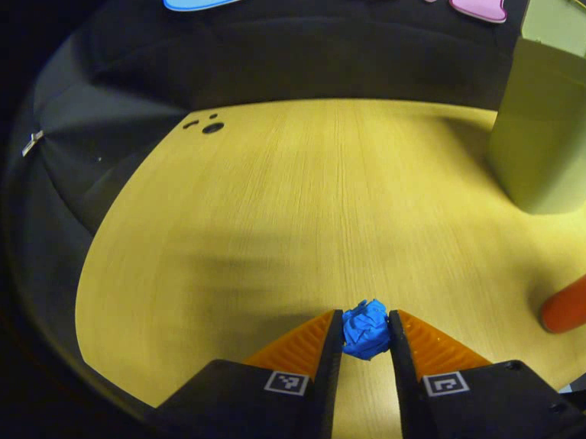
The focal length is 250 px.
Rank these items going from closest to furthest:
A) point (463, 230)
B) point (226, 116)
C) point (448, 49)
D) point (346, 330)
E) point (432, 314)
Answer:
point (346, 330), point (432, 314), point (463, 230), point (448, 49), point (226, 116)

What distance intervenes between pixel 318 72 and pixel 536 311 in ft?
2.05

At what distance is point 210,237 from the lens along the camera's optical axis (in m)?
0.31

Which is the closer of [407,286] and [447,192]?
[407,286]

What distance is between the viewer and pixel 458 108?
49.5 cm

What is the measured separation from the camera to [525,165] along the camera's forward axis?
234 mm

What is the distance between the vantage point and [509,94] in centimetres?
22.7

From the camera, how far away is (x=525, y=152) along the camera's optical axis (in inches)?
9.00

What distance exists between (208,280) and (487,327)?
0.31 meters

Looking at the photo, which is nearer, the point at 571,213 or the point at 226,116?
the point at 571,213

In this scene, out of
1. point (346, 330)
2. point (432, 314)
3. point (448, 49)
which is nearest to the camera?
point (346, 330)

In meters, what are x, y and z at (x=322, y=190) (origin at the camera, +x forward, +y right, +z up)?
(0.335, 0.039, 0.045)

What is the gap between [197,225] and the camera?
0.32 meters

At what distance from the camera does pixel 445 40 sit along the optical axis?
12.02 inches

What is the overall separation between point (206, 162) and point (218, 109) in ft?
0.93

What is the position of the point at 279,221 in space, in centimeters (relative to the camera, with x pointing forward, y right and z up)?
(30.8, -1.8, -0.2)

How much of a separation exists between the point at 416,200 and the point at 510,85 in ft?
0.95

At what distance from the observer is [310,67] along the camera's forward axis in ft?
1.45

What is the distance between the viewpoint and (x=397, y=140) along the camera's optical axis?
0.40m

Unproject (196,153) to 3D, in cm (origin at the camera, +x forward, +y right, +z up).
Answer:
(45.6, -20.3, 14.2)

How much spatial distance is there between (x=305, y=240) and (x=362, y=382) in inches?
7.25

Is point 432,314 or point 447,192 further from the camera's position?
point 447,192

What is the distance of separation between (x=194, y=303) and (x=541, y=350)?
38.9cm
